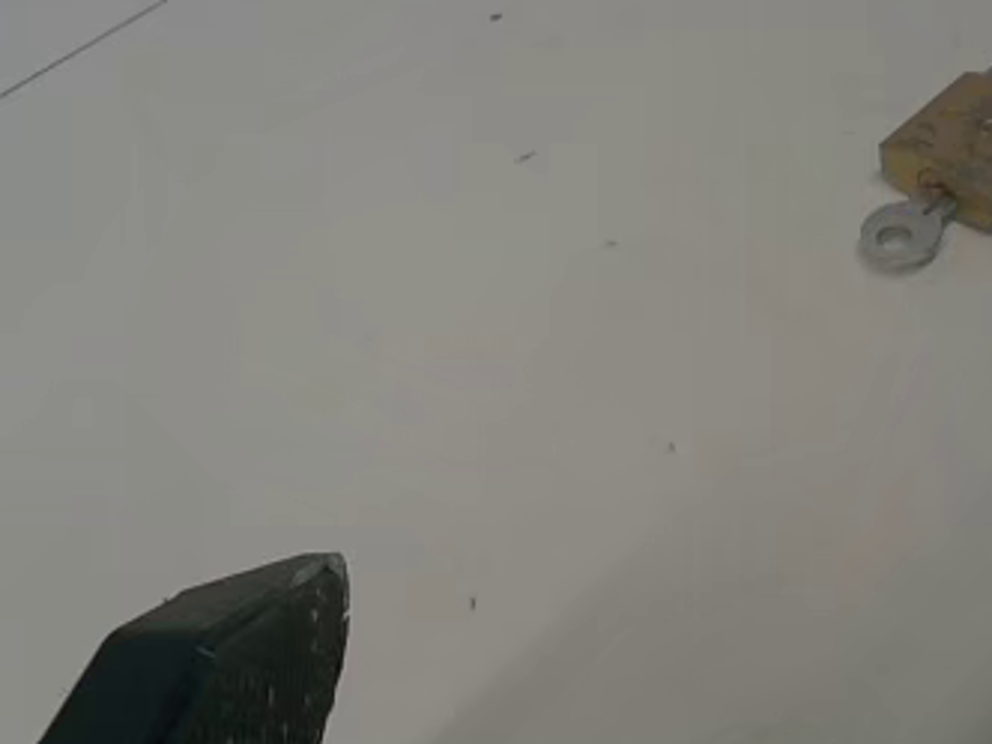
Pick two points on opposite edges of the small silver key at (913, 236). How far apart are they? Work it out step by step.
True size ≈ 1.3 cm
Endpoints: (862, 236), (942, 236)
Size in pixels = 942 - 862 = 80 px
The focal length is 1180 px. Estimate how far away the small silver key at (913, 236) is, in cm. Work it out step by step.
Depth = focal length * true size / size in pixels = 1180 * 1.3 / 80 = 19.2 cm
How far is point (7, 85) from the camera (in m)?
0.281
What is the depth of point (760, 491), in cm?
17.1
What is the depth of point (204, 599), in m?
0.086
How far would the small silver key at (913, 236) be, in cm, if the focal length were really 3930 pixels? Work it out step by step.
Depth = focal length * true size / size in pixels = 3930 * 1.3 / 80 = 63.9 cm
